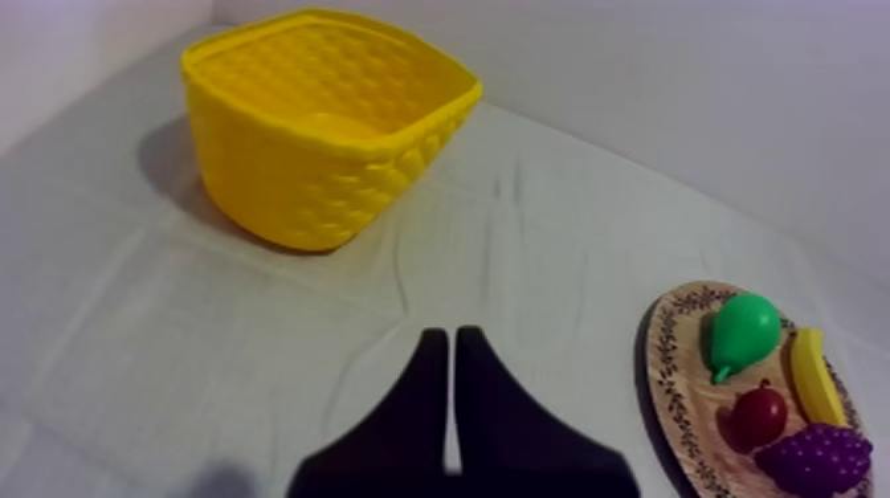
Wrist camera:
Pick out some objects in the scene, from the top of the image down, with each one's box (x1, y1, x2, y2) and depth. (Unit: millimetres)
yellow plastic basket: [181, 9, 482, 250]; 485 mm
brown patterned plate: [645, 282, 861, 498]; 372 mm
green toy pear: [710, 294, 781, 384]; 408 mm
yellow toy banana: [791, 328, 848, 426]; 406 mm
red toy apple: [731, 379, 788, 448]; 351 mm
purple grape bunch: [755, 424, 873, 498]; 322 mm

